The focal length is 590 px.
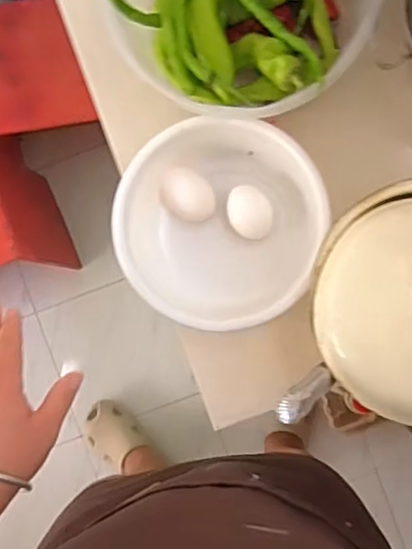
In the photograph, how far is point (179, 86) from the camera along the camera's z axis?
576 millimetres

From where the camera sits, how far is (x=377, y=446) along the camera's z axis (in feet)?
4.213

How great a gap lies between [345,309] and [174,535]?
0.228m

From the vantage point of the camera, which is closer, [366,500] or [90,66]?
[90,66]

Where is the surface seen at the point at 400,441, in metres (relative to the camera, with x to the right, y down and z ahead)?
(0.436, 0.375, 1.271)

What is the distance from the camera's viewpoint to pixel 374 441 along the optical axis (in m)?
1.288

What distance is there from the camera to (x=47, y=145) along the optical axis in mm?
1404

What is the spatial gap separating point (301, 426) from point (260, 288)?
781 millimetres

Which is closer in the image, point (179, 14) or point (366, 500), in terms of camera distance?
point (179, 14)

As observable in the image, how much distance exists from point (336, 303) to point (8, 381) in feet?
0.868

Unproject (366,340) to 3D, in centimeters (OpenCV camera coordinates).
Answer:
(13.2, 5.4, 47.2)

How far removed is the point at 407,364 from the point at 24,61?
37.33 inches

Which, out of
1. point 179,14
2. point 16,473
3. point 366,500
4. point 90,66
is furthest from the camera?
point 366,500

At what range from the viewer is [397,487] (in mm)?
1269

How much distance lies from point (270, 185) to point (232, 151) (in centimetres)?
4.8

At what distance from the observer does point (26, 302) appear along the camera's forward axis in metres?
1.403

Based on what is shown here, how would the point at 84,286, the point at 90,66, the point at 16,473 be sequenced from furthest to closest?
the point at 84,286 → the point at 90,66 → the point at 16,473

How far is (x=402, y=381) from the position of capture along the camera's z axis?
0.462 m

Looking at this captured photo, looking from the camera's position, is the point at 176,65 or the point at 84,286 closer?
the point at 176,65

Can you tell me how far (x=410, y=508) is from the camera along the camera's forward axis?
1.258 metres

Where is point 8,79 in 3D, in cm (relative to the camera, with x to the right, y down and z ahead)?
(-34.8, -34.5, 114.0)

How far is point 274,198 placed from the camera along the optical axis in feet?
1.950

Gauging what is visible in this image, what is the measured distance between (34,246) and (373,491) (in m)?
0.896
